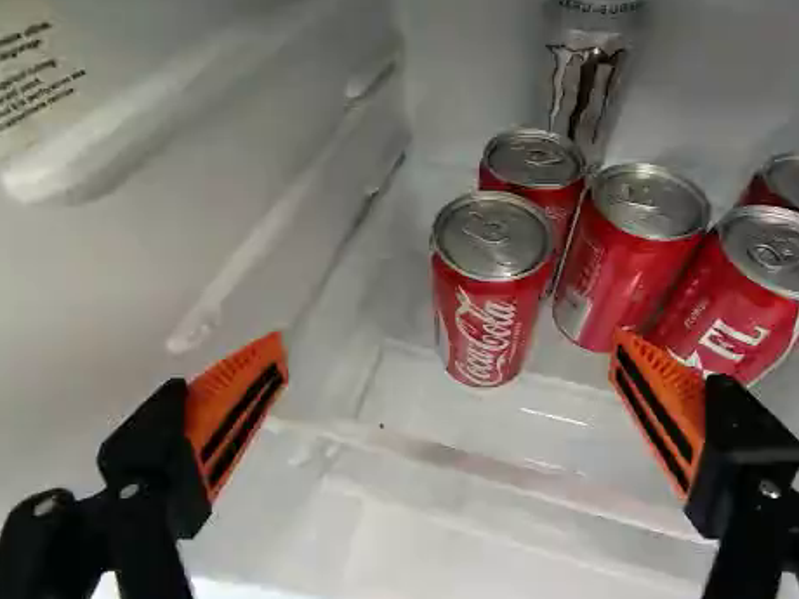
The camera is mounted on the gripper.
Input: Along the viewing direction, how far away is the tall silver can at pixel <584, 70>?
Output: 25.5 centimetres
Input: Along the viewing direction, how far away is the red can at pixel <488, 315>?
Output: 18.2 centimetres
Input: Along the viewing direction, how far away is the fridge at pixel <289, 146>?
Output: 22.6 centimetres
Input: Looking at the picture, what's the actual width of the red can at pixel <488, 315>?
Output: 4.9 centimetres
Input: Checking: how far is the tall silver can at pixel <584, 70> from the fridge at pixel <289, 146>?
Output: 18.2 centimetres
